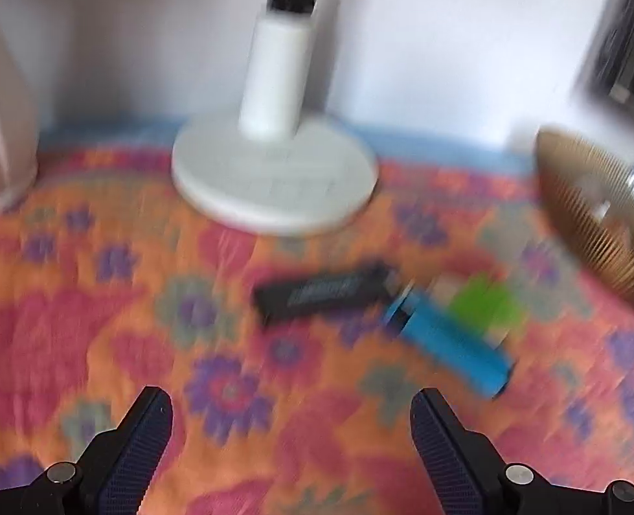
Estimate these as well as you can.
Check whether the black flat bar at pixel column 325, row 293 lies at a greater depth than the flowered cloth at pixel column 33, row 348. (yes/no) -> yes
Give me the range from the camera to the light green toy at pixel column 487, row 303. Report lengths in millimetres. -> 211mm
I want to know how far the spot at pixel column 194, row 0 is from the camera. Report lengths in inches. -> 11.2in
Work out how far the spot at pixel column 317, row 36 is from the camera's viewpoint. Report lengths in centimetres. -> 34.4cm
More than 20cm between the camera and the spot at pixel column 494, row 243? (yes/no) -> yes
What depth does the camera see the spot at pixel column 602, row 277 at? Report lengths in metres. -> 0.270m
